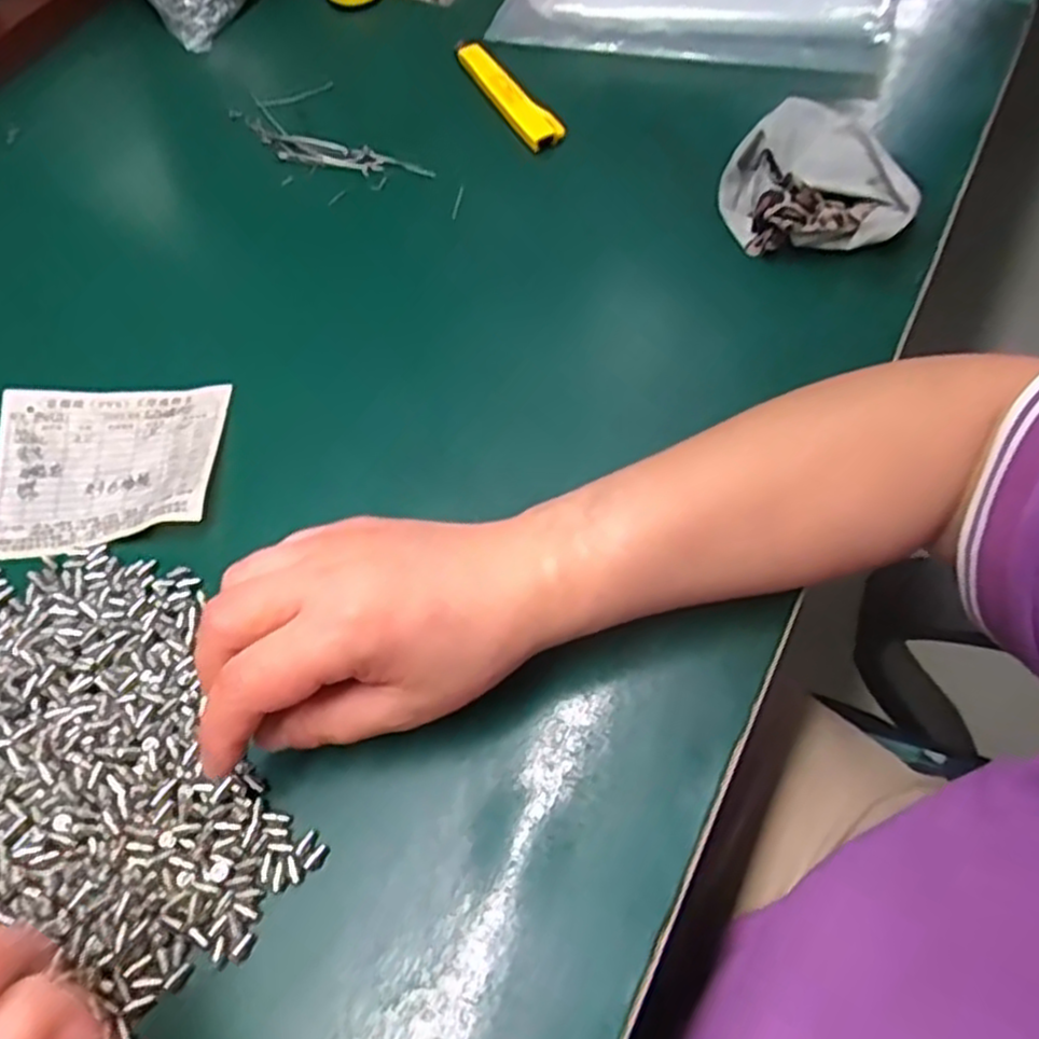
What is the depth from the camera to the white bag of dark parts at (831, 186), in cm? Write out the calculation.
Edge pixels: (718, 191), (919, 191)
Physical size parallel to the image plane ≈ 11.2 cm
Apparent size = 919 − 718 = 201 px
Focal length ≈ 810 px
Depth = focal length × physical size ÷ apparent size = 810 × 11.2 ÷ 201 = 45.1 cm
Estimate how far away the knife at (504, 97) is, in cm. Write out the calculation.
Edge pixels: (457, 47), (555, 145)
Physical size parallel to the image plane ≈ 9.0 cm
Apparent size = √((555 − 457)² + (145 − 47)²) = 139 px
Depth = focal length × physical size ÷ apparent size = 810 × 9.0 ÷ 139 = 52.4 cm
